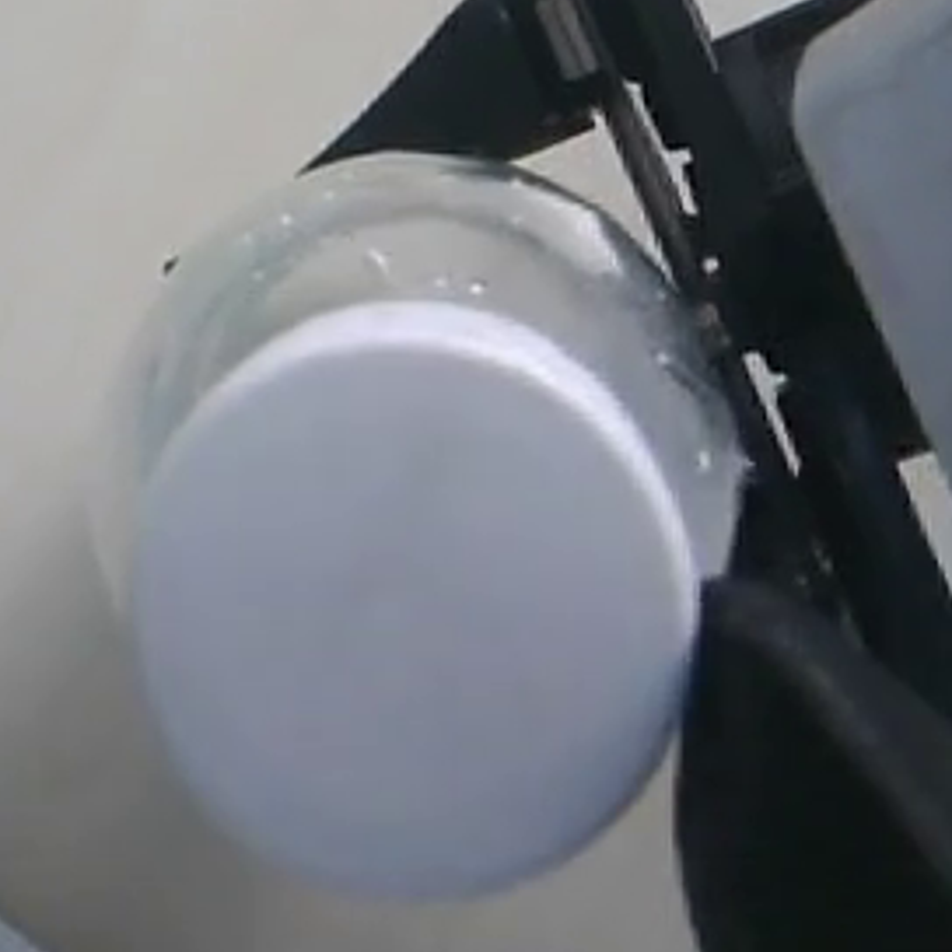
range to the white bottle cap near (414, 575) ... 11.6 cm
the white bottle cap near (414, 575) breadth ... 3.8 cm
